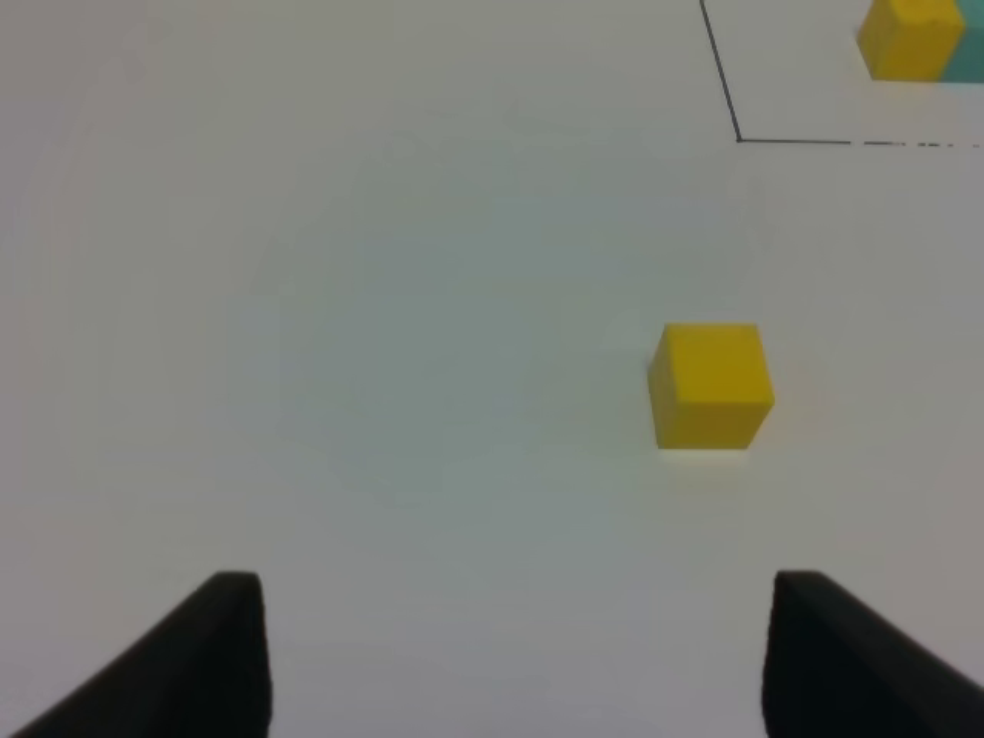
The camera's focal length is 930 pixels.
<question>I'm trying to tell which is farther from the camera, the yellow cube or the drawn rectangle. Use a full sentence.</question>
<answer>Between the yellow cube and the drawn rectangle, the one lying at greater depth is the drawn rectangle.</answer>
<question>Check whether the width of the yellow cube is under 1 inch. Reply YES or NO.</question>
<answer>NO.</answer>
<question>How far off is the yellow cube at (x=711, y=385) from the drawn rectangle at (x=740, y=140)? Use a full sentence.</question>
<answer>The 3D distance between the drawn rectangle and the yellow cube comes to 8.0 inches.</answer>
